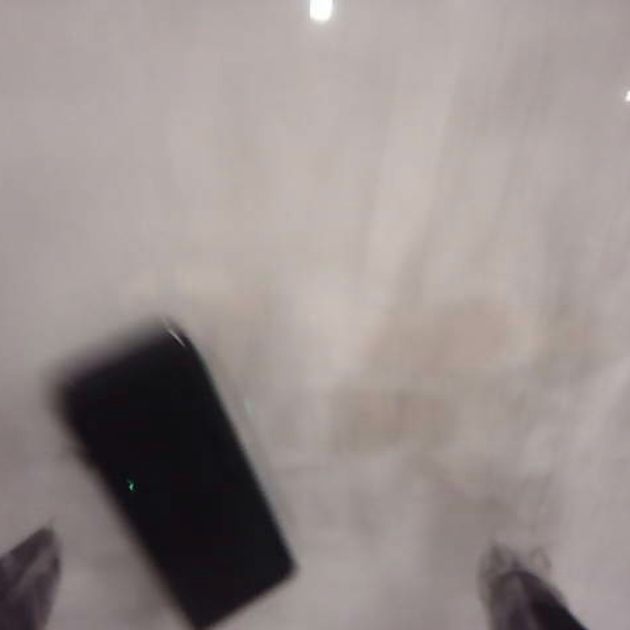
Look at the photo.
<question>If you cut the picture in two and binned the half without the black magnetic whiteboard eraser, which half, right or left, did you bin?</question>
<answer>Right</answer>
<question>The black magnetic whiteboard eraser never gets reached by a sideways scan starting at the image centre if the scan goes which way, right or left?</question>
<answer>Right</answer>
